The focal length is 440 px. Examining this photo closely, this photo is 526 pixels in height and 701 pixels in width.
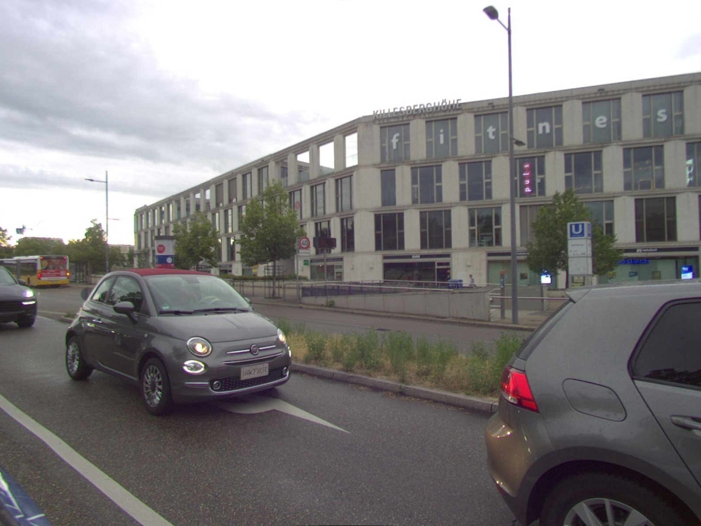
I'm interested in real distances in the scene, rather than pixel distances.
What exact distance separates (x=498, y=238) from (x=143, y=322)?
42.0m

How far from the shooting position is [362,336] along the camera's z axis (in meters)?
11.6

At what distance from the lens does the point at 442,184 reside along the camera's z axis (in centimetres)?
3874

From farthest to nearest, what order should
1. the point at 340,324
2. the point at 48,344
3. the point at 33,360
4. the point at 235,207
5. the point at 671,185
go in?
the point at 235,207 → the point at 671,185 → the point at 340,324 → the point at 48,344 → the point at 33,360

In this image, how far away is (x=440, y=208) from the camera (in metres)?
38.7

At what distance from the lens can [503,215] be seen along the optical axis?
37117 mm

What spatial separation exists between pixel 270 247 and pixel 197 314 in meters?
19.8

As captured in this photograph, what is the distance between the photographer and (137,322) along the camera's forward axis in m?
4.74

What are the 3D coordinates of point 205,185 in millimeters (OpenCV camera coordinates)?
(-22587, -11765, 67713)

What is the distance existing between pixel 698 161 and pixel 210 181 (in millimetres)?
58226

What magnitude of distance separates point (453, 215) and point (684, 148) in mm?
17596

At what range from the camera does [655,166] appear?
112 ft

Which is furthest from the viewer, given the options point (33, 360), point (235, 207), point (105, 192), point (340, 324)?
point (235, 207)

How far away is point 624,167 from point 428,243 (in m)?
16.4

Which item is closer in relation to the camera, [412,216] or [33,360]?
[33,360]

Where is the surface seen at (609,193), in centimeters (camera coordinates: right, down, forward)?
(2048, -530, 3470)

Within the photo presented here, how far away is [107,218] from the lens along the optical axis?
3952cm

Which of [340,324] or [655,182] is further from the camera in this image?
[655,182]

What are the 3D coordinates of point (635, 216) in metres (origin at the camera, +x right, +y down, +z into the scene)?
(22.29, -3.51, 34.30)

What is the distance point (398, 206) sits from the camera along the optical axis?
39.7 metres

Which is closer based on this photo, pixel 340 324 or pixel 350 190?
pixel 340 324

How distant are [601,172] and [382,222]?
722 inches

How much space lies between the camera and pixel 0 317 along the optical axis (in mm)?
10913
